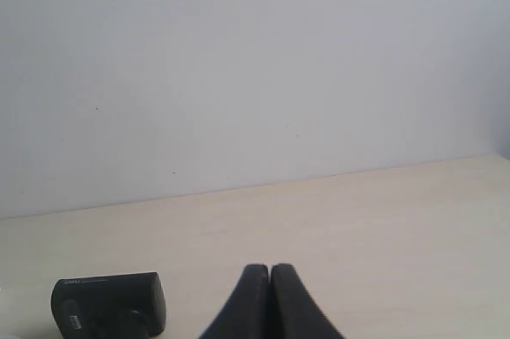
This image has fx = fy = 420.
Prompt: Looking at the image, does the barcode scanner sit to the right of the end effector? Answer in JSON.
Response: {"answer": false}

Prompt: How far does the arm still need to advance before the fingertips are even with the barcode scanner? Give it in centimeters. Answer in JSON.
Response: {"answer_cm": 22.1}

